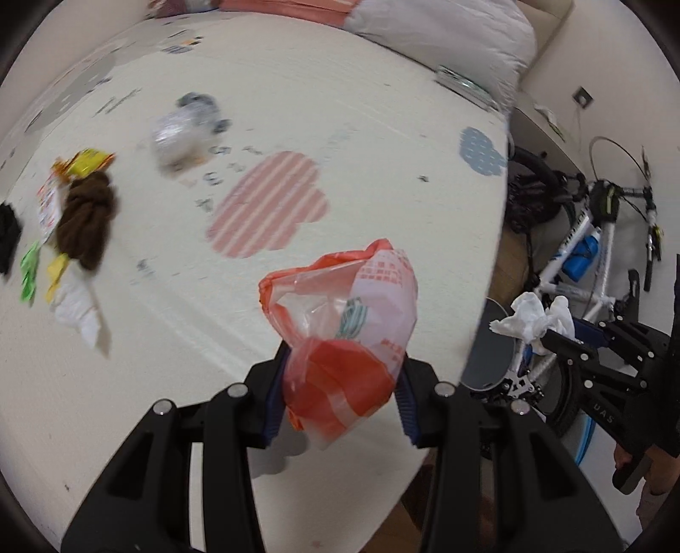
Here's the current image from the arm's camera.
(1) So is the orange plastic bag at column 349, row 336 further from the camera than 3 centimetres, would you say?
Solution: Yes.
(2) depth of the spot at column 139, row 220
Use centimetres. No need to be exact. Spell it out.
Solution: Twenty-three centimetres.
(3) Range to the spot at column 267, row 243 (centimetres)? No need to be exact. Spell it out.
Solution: Twenty-six centimetres.
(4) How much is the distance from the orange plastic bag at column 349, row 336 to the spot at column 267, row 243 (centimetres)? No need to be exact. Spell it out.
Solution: Twenty centimetres.
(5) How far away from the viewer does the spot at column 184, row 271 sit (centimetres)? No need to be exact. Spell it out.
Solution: Twenty-three centimetres.
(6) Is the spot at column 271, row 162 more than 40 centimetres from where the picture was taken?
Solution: No.
